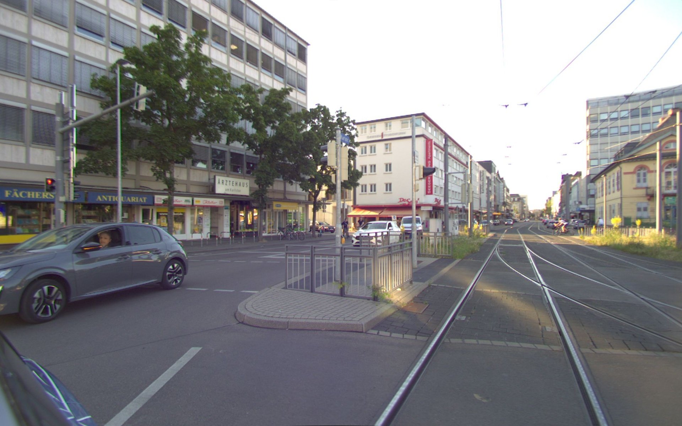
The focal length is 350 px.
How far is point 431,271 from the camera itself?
34.1 feet

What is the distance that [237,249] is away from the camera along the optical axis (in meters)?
21.6

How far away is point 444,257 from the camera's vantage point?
43.4 feet

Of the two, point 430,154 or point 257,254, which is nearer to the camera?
point 257,254

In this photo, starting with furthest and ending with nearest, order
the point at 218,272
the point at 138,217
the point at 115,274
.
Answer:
the point at 138,217 → the point at 218,272 → the point at 115,274

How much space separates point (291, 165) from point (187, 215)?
31.9 feet

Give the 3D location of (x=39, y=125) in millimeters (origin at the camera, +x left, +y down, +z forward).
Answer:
(14650, -4145, 17506)

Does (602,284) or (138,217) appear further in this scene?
(138,217)

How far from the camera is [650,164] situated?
4255 cm

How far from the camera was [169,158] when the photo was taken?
18.6m

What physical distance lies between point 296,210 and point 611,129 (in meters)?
77.8

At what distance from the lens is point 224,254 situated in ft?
61.5

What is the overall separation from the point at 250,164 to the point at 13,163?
15580 millimetres

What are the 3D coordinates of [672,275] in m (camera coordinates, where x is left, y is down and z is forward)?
(-9.53, 1.75, 10.04)

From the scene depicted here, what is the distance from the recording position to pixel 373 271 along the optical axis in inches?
410

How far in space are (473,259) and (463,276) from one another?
4.80 m

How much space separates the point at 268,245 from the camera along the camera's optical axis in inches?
998

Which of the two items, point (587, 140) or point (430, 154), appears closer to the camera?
point (430, 154)

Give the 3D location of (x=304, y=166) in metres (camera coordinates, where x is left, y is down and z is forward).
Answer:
(2.30, -3.22, 25.80)

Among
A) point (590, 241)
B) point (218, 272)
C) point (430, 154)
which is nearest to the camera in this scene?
point (218, 272)

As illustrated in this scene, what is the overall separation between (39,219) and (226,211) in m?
11.8

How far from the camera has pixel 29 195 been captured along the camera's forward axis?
1585cm

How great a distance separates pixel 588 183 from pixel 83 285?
9529cm
